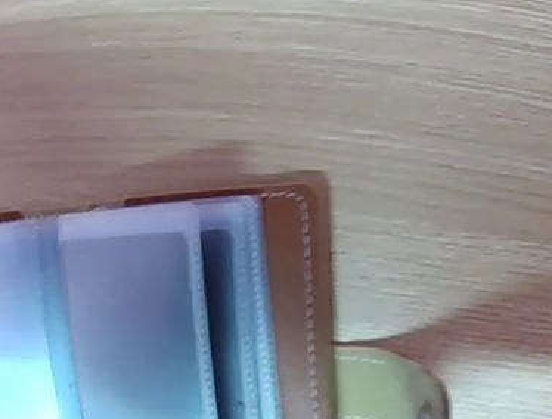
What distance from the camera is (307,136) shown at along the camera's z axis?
15.9 cm

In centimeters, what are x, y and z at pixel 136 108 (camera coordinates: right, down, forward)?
(-4.1, -3.0, 17.8)

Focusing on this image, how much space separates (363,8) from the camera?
154 millimetres

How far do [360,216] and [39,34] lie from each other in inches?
4.96

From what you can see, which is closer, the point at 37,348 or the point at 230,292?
the point at 230,292

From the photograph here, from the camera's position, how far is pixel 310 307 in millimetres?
158

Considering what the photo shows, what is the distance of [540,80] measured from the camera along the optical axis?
0.455ft

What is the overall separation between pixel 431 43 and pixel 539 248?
5.7 centimetres

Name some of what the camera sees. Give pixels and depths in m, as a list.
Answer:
- card holder (132, 365): 0.162 m

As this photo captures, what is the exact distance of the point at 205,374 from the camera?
152mm

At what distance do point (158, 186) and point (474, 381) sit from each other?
10.1 cm

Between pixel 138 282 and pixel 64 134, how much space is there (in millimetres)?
60

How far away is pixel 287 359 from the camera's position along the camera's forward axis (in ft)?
0.524

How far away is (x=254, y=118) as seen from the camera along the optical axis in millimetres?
164

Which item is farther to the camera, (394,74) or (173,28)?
(173,28)

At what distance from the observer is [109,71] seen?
0.181 m

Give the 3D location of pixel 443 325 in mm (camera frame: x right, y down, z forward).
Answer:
(41, 28, 147)
